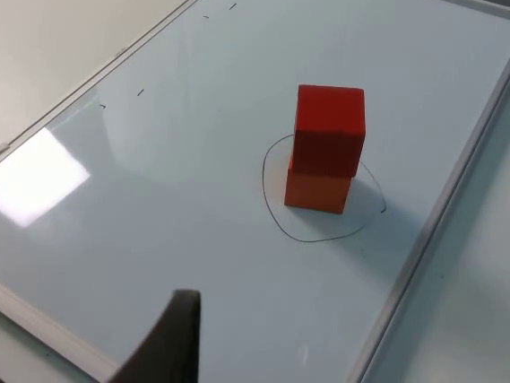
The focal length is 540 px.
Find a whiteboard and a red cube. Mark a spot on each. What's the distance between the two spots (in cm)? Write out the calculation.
Whiteboard: pixel (130, 203), depth ≈ 48.5 cm
Red cube: pixel (329, 120), depth ≈ 39.7 cm
Difference in the image plane ≈ 17.2 cm
Depth difference = 48.5 − 39.7 = 8.8 cm
Distance = √(difference in the image plane² + depth difference²) = √(17.2² + 8.8²) = 19.3 cm
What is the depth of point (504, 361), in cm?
38.4
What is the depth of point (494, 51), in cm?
60.0
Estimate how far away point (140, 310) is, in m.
0.418
